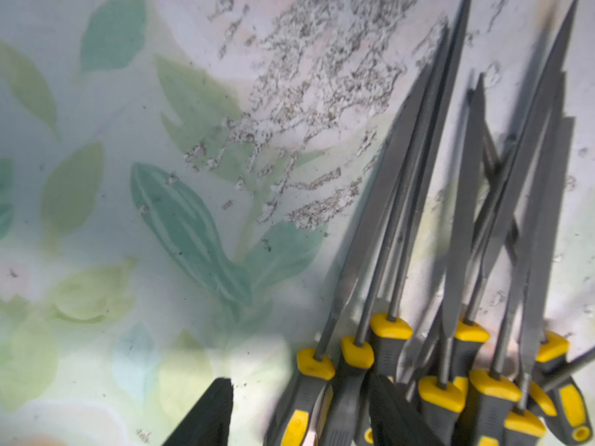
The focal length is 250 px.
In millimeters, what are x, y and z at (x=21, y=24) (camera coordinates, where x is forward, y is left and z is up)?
(80, 84, 57)

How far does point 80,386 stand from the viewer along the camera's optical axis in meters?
0.109

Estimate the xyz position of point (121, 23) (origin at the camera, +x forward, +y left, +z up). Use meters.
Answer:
(0.082, 0.055, 0.058)

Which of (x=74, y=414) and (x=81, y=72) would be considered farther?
(x=74, y=414)

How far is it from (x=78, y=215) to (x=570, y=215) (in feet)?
0.649

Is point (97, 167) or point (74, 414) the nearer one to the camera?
point (97, 167)

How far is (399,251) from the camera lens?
103mm

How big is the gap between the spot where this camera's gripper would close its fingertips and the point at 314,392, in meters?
0.018

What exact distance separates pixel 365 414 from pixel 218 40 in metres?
0.144

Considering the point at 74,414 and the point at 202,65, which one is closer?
the point at 202,65

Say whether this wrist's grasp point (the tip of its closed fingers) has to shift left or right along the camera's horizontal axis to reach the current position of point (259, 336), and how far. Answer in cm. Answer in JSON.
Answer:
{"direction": "left", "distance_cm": 1.9}

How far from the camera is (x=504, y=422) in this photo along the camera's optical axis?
10.1 centimetres

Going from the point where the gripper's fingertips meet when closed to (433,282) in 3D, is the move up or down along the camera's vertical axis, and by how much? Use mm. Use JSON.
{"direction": "up", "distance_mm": 30}

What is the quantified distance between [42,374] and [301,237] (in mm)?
124

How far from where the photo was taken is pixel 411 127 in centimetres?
9.2

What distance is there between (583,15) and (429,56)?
5.6cm

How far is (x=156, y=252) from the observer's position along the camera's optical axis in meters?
0.098

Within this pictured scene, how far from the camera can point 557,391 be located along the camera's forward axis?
0.111m

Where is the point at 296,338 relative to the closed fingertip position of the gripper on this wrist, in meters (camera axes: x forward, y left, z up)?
(0.017, 0.002, 0.006)

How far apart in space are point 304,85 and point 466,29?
58mm

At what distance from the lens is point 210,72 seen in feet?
0.282

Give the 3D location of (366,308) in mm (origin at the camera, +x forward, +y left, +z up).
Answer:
(104, -29, -34)

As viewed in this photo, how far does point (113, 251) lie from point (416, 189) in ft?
0.391

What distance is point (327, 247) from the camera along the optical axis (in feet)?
0.334

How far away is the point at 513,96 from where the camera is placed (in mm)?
93
